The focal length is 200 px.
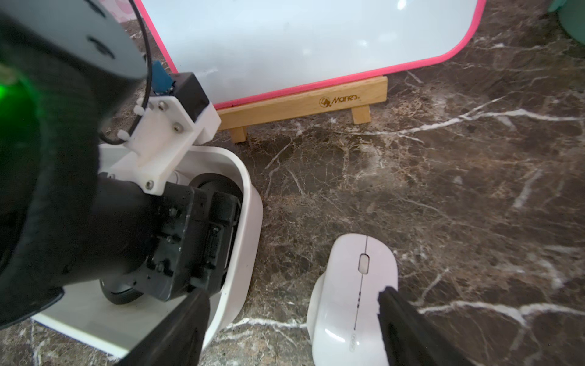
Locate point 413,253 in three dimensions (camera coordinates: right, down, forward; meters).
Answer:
(0.112, 0.059, 0.184)

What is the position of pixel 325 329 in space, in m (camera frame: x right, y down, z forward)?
(0.027, 0.105, 0.157)

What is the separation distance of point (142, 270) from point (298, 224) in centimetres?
13.7

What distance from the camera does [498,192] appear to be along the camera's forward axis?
184mm

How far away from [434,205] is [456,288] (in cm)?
6.6

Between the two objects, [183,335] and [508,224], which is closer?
[183,335]

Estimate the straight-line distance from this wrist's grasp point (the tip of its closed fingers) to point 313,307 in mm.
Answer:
103

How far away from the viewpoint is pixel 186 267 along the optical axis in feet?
0.427

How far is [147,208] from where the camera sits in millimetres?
123

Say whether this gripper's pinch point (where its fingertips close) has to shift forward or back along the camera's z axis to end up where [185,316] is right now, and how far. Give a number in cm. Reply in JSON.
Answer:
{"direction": "back", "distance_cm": 1.7}

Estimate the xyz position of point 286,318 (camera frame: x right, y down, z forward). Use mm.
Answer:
(-3, 118, 192)

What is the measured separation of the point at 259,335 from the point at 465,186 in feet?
0.767

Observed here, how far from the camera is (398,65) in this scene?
0.189m

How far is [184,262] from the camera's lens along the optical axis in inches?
5.05

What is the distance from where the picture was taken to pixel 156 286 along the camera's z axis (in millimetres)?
124

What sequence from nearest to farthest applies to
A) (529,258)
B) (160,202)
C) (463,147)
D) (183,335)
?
(183,335)
(160,202)
(529,258)
(463,147)

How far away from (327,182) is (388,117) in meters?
0.101

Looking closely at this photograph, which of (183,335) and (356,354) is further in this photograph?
(356,354)

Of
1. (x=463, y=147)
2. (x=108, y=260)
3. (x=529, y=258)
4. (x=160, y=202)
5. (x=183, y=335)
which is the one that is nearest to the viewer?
(x=183, y=335)

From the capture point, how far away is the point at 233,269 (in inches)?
6.03

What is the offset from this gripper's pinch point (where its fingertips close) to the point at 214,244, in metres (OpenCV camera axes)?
(-0.053, -0.012, 0.047)

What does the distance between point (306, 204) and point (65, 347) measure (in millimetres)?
322

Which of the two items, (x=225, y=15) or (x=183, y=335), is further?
(x=225, y=15)

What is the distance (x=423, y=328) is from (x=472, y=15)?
0.219 meters

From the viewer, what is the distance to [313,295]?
187mm

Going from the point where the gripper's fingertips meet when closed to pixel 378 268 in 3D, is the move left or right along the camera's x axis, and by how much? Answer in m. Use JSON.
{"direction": "right", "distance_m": 0.072}

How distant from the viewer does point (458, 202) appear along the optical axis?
0.189m
